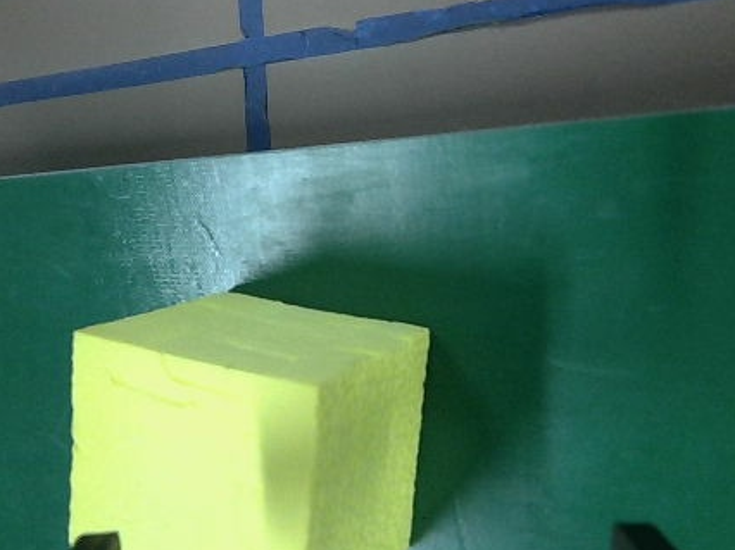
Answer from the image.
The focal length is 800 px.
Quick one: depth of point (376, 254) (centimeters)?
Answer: 20.8 centimeters
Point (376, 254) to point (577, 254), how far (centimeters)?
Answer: 5.0 centimeters
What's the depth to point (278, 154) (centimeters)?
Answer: 21.7 centimeters
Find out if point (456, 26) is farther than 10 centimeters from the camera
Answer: yes
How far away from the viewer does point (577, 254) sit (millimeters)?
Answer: 188 millimeters
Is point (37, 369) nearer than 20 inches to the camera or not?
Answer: yes
